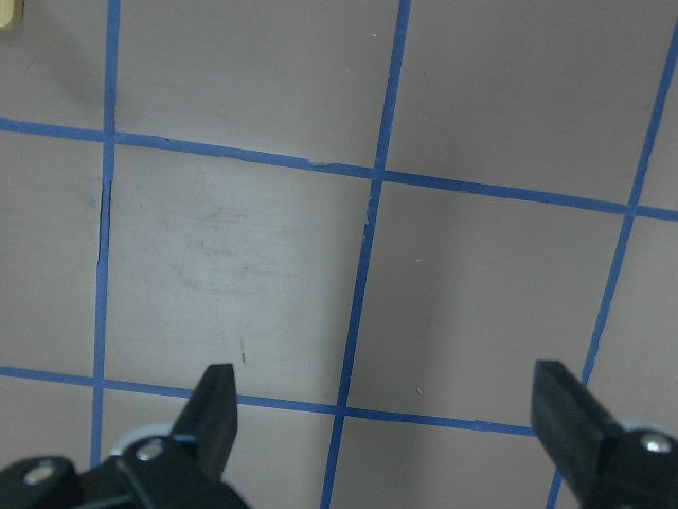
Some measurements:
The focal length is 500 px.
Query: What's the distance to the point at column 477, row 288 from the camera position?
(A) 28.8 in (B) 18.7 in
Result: (B)
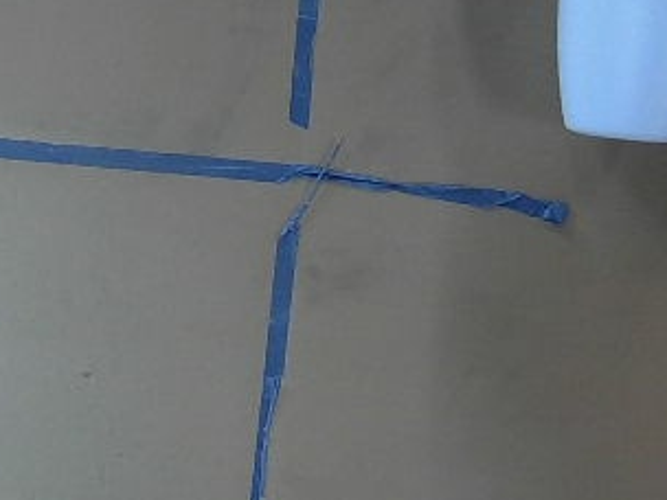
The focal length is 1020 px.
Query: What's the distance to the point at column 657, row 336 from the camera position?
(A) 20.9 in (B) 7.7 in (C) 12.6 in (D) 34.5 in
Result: (A)
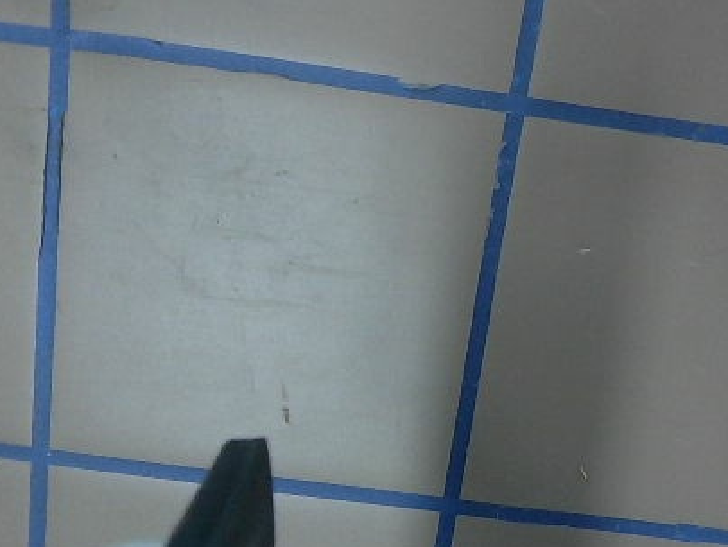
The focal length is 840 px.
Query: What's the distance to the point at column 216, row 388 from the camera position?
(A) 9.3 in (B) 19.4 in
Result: (B)
